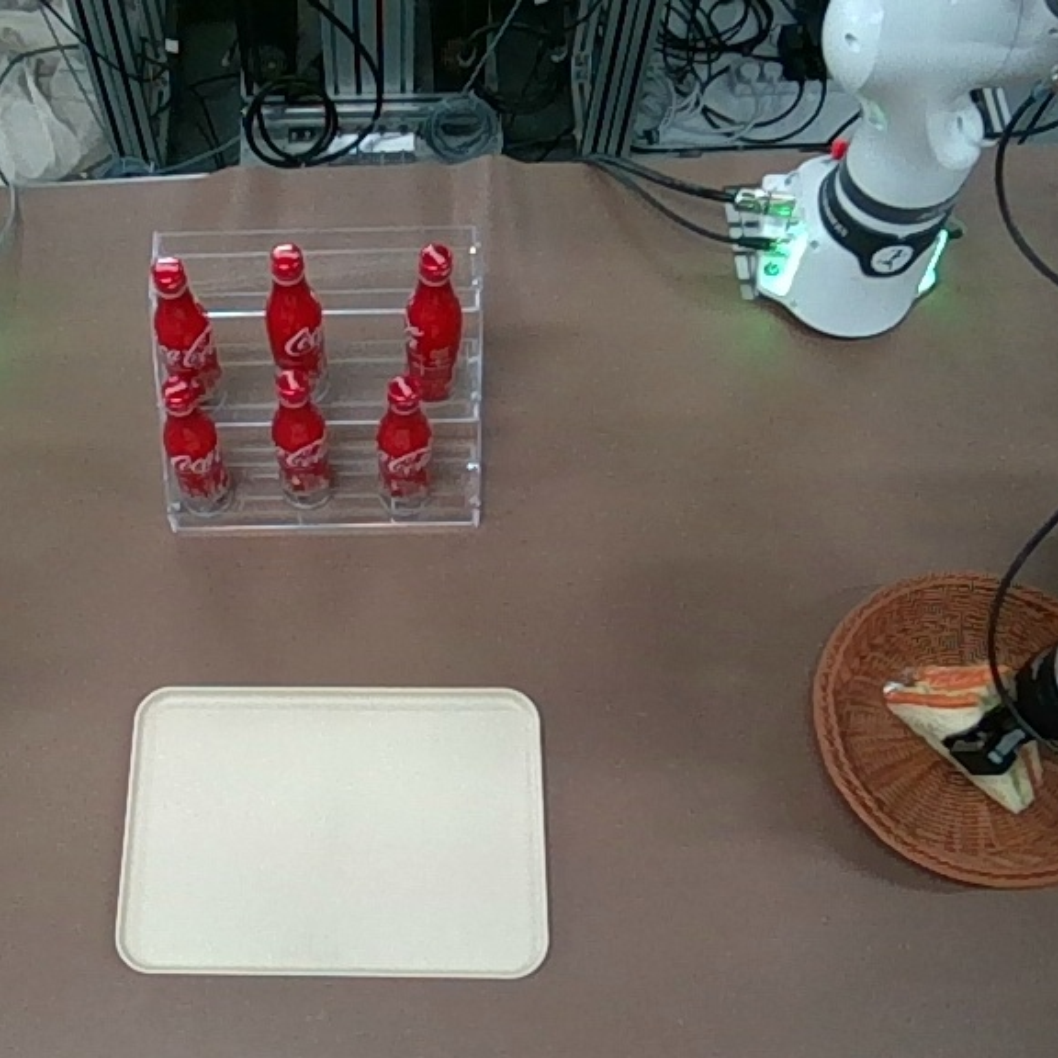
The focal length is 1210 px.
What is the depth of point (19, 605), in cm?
118.3
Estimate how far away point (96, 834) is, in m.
1.089
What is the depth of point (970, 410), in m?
1.212
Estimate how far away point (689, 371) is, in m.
1.246
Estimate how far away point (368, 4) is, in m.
1.971
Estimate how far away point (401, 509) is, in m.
1.193
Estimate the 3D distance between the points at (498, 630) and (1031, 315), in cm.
65.9
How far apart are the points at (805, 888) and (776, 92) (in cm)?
173.7
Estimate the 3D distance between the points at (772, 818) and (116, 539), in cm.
67.1
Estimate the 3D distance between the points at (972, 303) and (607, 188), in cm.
40.1
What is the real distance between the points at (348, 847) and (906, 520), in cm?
62.5
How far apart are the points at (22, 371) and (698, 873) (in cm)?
84.8
